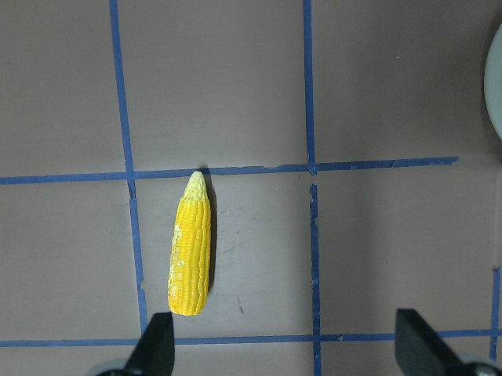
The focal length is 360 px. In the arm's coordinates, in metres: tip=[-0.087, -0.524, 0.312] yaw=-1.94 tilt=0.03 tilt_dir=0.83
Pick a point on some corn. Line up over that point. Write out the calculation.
Corn: at (189, 269)
Going straight down, the gripper lands at: (272, 208)
Error right in the picture: about -0.103 m
Error up in the picture: about -0.068 m
Picture right, in the arm's axes = (cos(yaw), sin(yaw)) = (cos(-1.94), sin(-1.94)) = (-0.361, -0.933)
Picture up, in the arm's axes = (-sin(yaw), cos(yaw)) = (0.933, -0.361)
Move = error right * picture right + error up * picture up = -0.103 * (-0.361, -0.933) + (-0.068) * (0.933, -0.361) = (-0.026, 0.121) m
Target = tip + move = (-0.087, -0.524) + (-0.026, 0.121) = (-0.113, -0.403) m
Length of the move = sqrt((-0.026)^2 + 0.121^2) = 0.124 m
Lined up before the move (within 0.02 m)? 0.124 >= 0.02, so no
